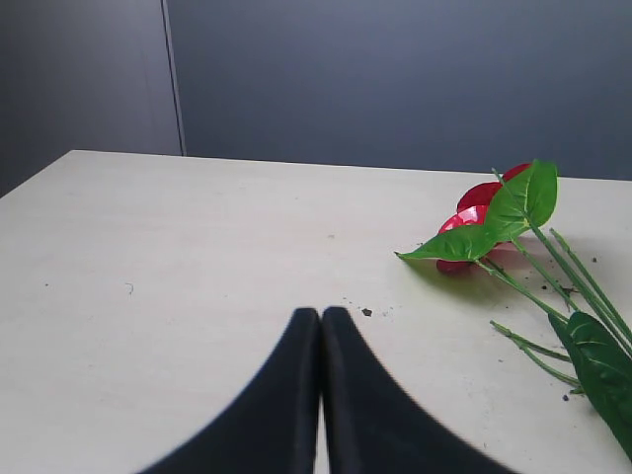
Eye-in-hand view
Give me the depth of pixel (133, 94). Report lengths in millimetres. Pixel (133, 94) is at a depth of 849mm.
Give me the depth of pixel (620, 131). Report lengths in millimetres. Pixel (620, 131) is at a depth of 804mm.
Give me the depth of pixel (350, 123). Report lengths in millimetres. Pixel (350, 123) is at a depth of 843mm.
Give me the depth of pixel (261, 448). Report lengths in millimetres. Pixel (261, 448) is at a depth of 63mm.
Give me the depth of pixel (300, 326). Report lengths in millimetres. Pixel (300, 326) is at a depth of 103mm.
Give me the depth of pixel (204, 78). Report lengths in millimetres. Pixel (204, 78) is at a depth of 827mm.
